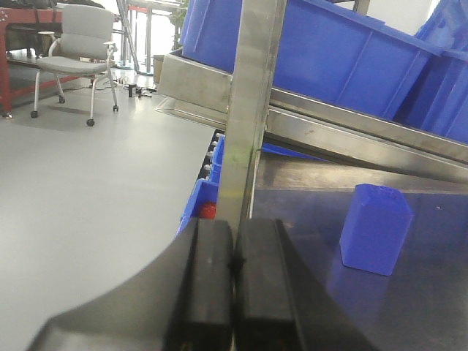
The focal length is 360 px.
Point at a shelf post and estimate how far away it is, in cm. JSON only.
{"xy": [249, 110], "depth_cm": 57.7}
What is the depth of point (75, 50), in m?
2.92
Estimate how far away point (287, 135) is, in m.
0.60
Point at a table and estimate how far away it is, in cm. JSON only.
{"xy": [439, 311], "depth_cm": 29.8}
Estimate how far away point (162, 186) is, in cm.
202.8
